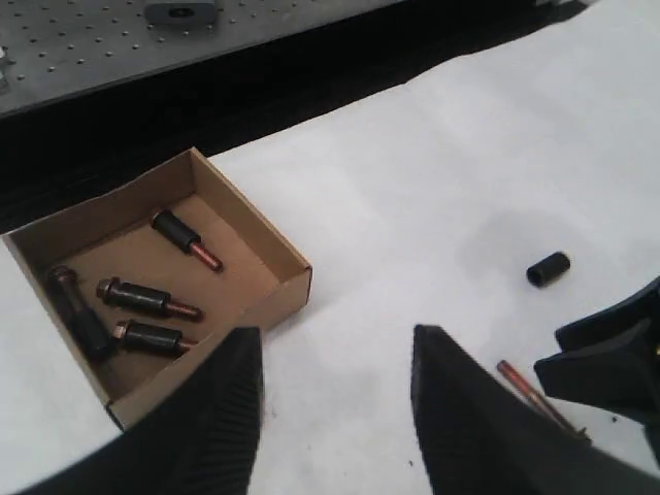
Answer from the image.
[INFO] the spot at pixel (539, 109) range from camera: 54 centimeters.
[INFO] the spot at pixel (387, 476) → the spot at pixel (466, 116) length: 35 centimeters.
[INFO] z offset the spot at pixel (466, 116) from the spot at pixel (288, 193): 8 centimeters.
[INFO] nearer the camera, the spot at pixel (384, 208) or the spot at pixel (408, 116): The spot at pixel (384, 208).
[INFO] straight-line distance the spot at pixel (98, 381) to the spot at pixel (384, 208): 26 centimeters.
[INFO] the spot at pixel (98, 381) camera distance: 29 centimeters.
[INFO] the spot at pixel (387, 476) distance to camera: 32 centimeters.
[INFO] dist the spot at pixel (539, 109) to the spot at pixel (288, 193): 29 centimeters.
